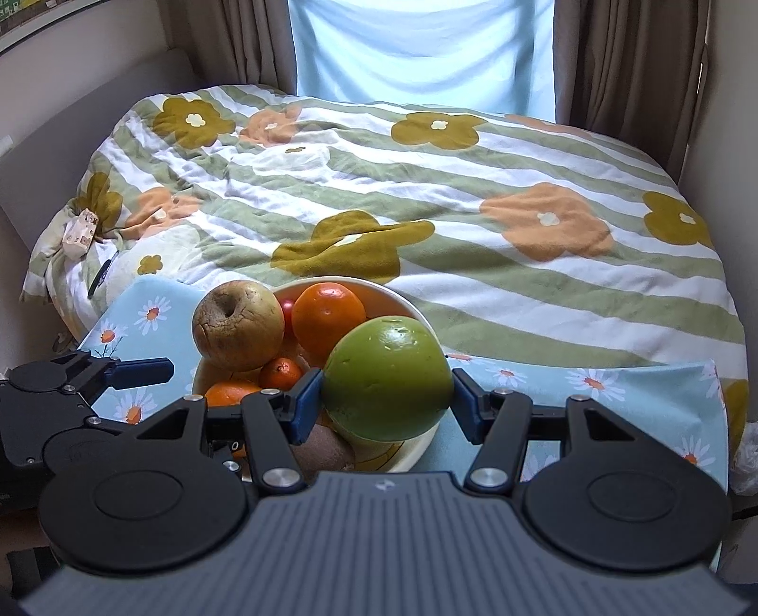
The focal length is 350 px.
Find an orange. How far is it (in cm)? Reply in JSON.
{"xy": [327, 309], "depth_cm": 26.7}
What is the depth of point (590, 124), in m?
1.041
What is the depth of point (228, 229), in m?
0.761
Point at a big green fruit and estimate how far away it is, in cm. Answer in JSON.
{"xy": [388, 379], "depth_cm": 11.5}
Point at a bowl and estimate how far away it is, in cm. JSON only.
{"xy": [374, 456], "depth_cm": 22.2}
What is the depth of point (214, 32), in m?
1.106
